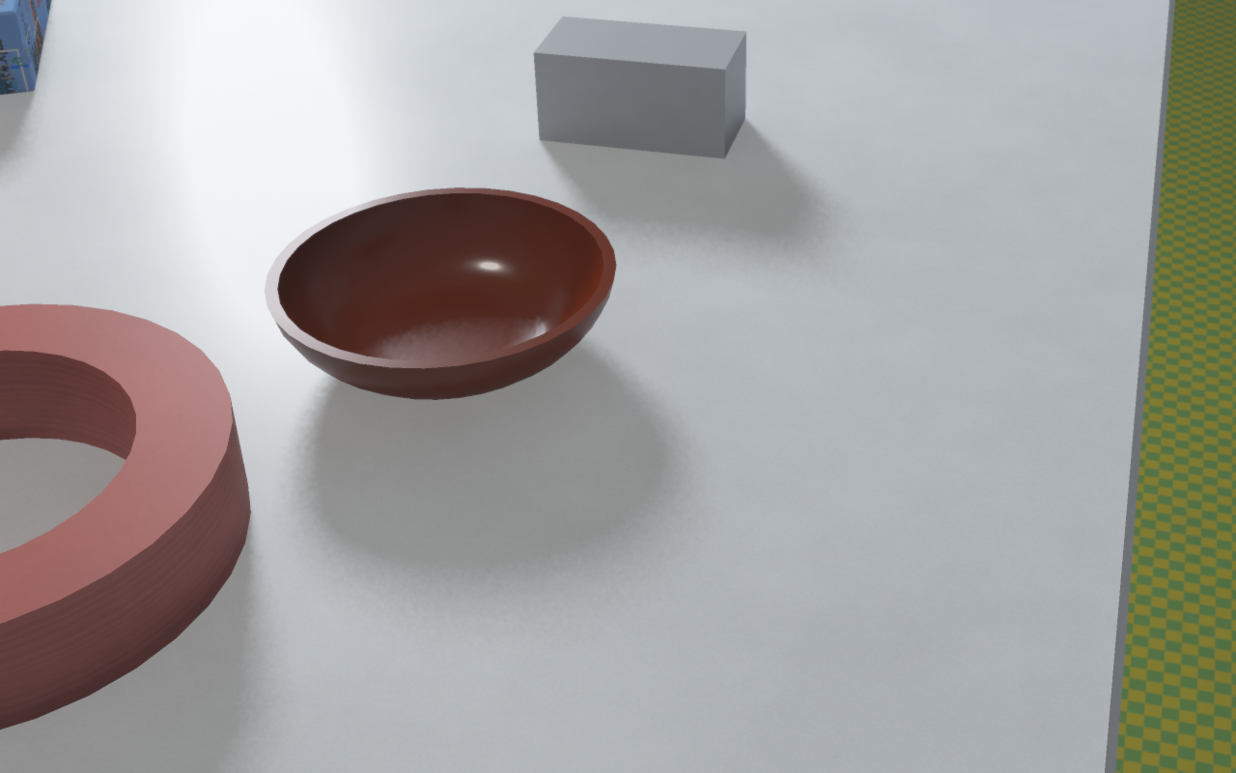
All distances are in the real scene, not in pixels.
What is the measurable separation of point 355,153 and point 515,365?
6.07 inches

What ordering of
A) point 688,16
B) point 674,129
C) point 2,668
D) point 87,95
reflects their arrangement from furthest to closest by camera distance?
point 688,16 > point 87,95 > point 674,129 > point 2,668

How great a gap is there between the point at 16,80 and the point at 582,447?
10.69 inches

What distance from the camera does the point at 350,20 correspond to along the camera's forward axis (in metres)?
0.579

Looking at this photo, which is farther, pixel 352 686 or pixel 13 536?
pixel 13 536

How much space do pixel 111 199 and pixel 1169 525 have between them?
4.777ft

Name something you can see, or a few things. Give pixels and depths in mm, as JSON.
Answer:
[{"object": "block", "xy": [641, 86], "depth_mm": 478}]

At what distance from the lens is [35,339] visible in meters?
0.370

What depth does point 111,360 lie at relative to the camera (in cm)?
36.2

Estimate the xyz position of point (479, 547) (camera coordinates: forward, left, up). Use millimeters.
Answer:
(344, 29, -33)

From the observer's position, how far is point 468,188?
0.427 m

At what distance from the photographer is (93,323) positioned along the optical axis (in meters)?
0.375

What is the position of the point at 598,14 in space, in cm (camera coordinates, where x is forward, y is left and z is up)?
(57.6, 0.7, 12.8)

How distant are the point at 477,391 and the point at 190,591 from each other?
0.080 m

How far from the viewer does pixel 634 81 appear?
478mm

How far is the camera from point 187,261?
44.5 cm

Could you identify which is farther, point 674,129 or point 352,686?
point 674,129

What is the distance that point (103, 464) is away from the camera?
0.372m
